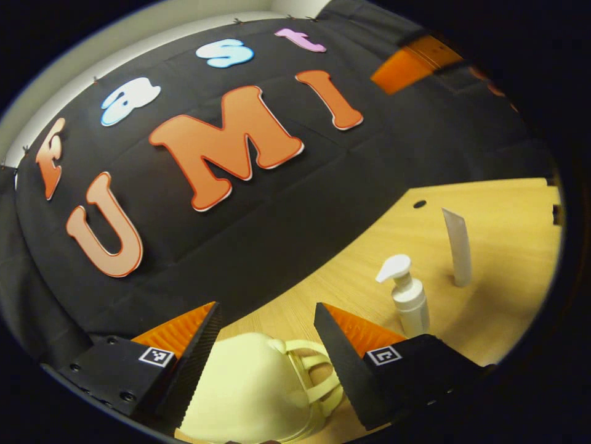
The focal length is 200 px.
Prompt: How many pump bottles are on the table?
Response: Just one

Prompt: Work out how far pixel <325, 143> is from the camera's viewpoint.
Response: 0.609 metres

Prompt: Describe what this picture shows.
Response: A fisheye view past two black and orange gripper jaws shows a pale yellow-green item with straps, a white pump bottle and a white tube on a wooden table, with colourful letters on a black cloth behind.

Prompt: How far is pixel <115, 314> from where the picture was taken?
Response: 0.434 metres

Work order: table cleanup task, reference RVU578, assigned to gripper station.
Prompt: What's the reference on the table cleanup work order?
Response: The work order reference is RVU578.

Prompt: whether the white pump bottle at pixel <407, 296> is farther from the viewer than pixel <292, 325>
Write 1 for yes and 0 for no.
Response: 0

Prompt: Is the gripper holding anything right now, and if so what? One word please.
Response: Nothing

